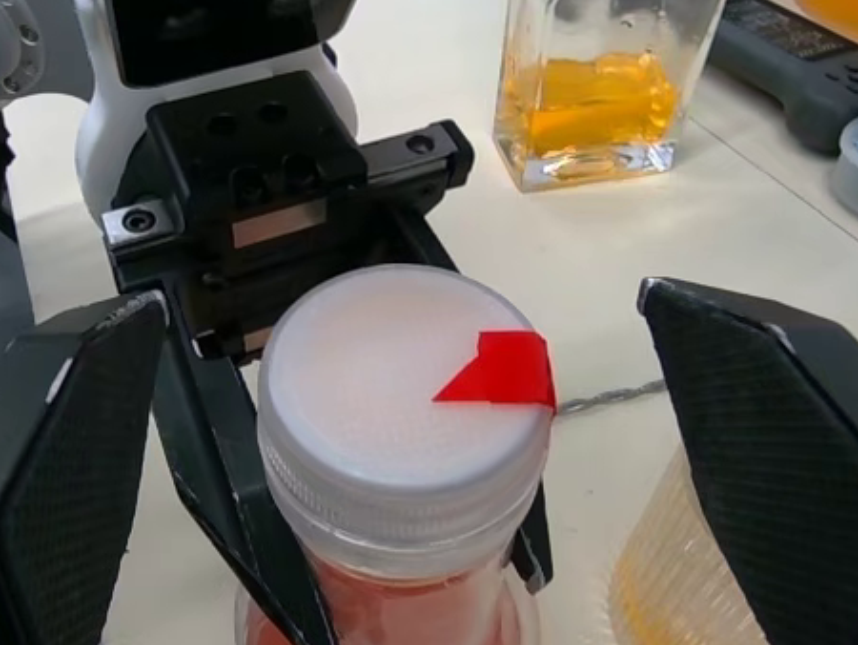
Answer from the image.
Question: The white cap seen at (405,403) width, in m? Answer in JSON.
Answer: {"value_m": 0.039}

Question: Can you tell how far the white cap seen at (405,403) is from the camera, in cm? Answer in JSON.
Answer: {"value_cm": 9.9}

